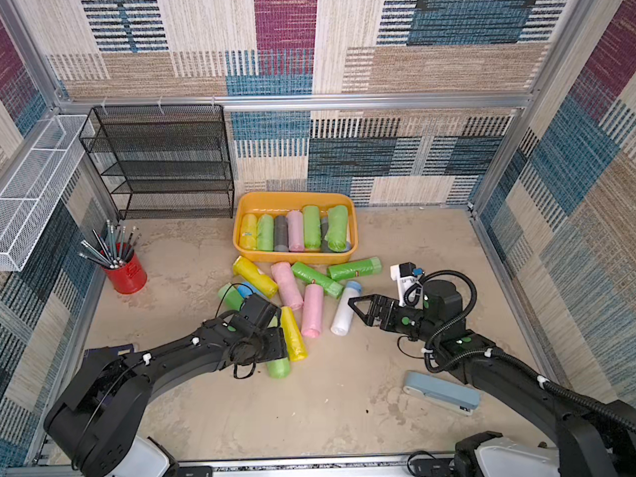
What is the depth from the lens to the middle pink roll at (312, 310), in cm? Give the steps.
Actual size ≈ 14.1 cm
Opposite edges: (312, 284), (312, 337)
Size in pixels = 337 − 284 = 53 px
Focal length ≈ 380 px
Depth = focal length × actual size / size in pixels = 380 × 14.1 / 53 = 101.1 cm
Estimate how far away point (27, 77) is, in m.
0.86
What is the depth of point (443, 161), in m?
1.14
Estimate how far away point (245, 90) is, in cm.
95.4
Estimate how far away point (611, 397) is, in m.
0.77
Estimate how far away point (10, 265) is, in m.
0.65
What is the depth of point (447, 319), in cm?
66.5
